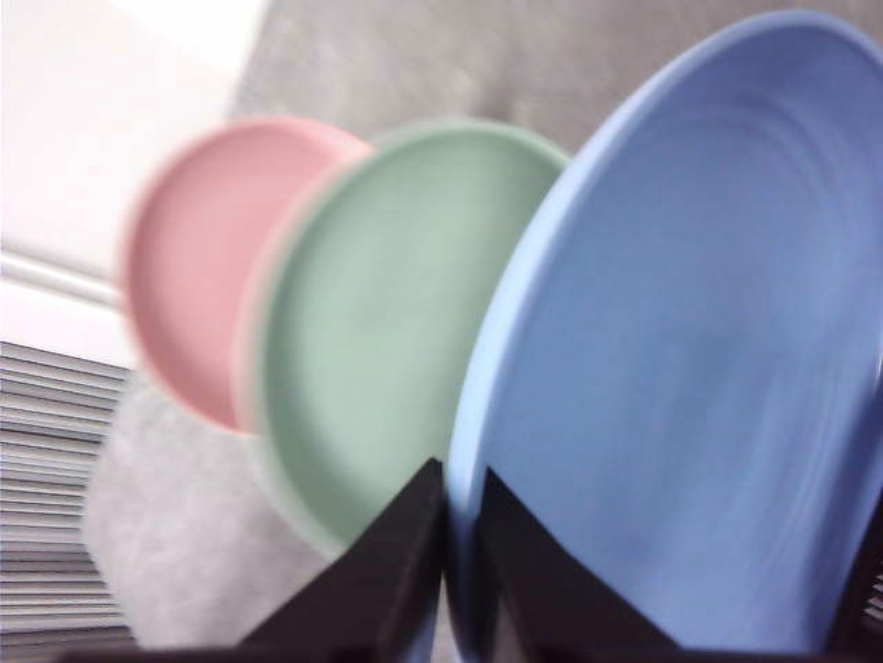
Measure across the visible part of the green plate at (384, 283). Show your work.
Real size ≈ 16.8 cm
Opposite edges: (294, 521), (458, 120)
Apparent size = √((458 − 294)² + (521 − 120)²) = 433 px
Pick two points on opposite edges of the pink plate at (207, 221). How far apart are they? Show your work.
Real size ≈ 16.9 cm
Opposite edges: (161, 380), (280, 117)
Apparent size = √((280 − 161)² + (380 − 117)²) = 289 px
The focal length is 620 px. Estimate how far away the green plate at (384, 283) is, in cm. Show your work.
Depth = focal length × real size / apparent size = 620 × 16.8 / 433 = 24.1 cm
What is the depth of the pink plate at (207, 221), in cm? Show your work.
Depth = focal length × real size / apparent size = 620 × 16.9 / 289 = 36.3 cm
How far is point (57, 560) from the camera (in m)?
1.455
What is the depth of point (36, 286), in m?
1.289
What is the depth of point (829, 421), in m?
0.199
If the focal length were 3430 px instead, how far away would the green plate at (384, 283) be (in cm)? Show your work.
Depth = focal length × real size / apparent size = 3430 × 16.8 / 433 = 133.1 cm
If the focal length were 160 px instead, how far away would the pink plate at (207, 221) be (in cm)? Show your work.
Depth = focal length × real size / apparent size = 160 × 16.9 / 289 = 9.4 cm
